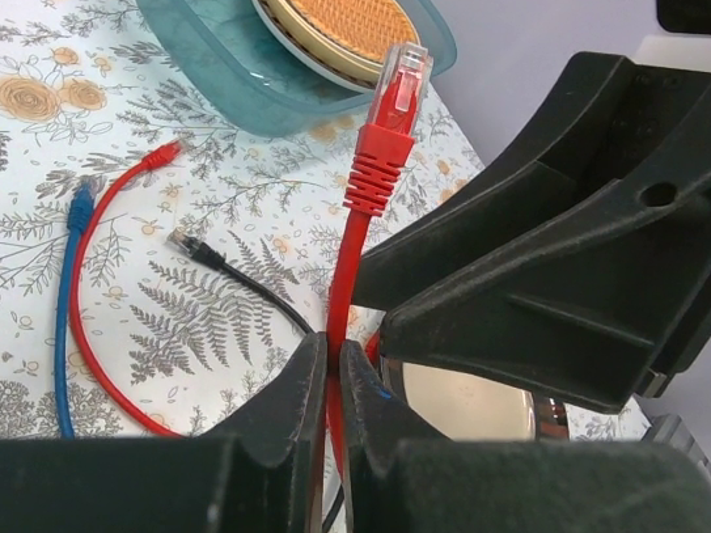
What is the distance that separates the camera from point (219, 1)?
537 mm

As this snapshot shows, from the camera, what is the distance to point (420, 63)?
0.441 feet

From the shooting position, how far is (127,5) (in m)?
0.465

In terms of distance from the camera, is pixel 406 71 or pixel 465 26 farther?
pixel 465 26

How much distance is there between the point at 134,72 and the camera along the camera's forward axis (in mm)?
433

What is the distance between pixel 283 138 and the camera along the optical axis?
0.496 meters

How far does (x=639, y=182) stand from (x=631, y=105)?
4.6 centimetres

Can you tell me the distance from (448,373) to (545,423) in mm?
116

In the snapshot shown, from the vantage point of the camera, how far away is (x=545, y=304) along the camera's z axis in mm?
142

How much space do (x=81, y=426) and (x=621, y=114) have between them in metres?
0.306

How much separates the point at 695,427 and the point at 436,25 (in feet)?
1.955

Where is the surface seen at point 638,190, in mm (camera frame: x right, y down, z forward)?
(74, -20, 137)

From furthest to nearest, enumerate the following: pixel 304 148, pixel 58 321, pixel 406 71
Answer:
pixel 304 148 → pixel 58 321 → pixel 406 71

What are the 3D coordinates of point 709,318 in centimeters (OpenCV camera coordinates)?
(10.4, 1.5, 15.2)

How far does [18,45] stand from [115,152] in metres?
0.109

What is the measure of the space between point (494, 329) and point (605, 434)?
1.695 feet

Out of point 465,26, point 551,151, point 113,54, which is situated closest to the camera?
point 551,151

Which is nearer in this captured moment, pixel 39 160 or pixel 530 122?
pixel 530 122

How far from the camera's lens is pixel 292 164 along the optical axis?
487 millimetres

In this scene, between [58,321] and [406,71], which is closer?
[406,71]

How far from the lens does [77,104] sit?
0.387 meters

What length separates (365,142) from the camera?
0.433 feet

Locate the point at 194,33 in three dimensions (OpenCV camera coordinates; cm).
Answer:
(-12.8, -18.5, 41.1)
